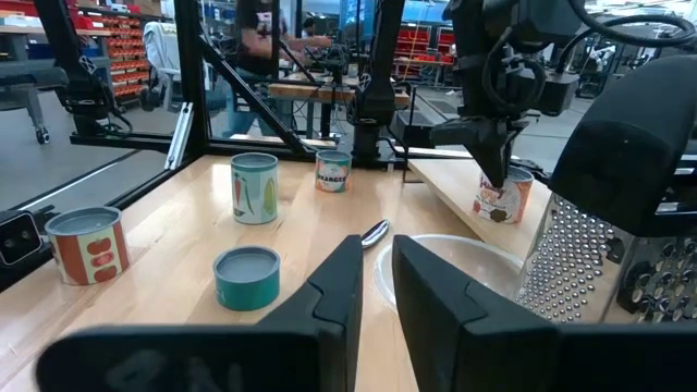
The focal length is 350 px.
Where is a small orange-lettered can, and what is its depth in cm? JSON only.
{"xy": [85, 232], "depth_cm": 33.5}
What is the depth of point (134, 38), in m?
3.81
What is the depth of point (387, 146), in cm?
79.3
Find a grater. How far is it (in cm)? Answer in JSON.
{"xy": [608, 272], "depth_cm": 17.0}
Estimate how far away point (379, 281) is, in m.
0.33
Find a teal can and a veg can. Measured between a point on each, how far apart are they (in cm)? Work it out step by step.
Teal can: at (332, 161), depth ≈ 59.7 cm
Veg can: at (255, 164), depth ≈ 50.4 cm
Offset across the image ≈ 10.8 cm
Depth offset = 59.7 − 50.4 = 9.3 cm
Total distance = √(offset across the image² + depth offset²) = √(10.8² + 9.3²) = 14.3 cm
